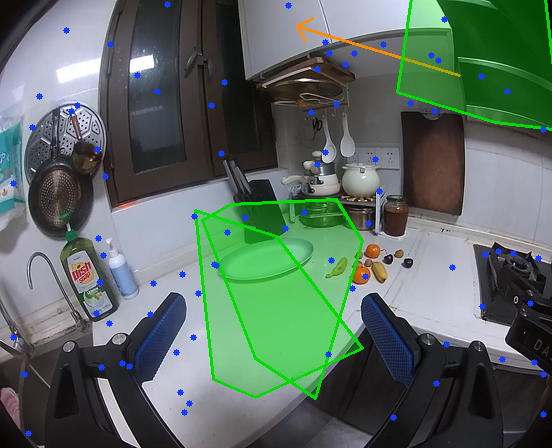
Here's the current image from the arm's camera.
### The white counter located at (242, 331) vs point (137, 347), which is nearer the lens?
point (137, 347)

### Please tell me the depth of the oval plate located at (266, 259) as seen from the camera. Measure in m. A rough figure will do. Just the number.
0.67

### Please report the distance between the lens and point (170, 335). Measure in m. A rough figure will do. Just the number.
0.09

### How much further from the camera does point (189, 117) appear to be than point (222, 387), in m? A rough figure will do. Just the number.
0.36

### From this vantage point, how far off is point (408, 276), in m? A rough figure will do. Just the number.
0.48

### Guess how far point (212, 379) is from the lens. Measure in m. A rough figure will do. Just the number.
0.28

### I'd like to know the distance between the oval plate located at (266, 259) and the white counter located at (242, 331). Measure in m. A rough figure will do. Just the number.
0.31

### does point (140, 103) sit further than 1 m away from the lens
no

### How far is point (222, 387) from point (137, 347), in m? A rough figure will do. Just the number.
0.29

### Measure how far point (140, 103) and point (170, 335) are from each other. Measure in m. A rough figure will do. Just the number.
0.75

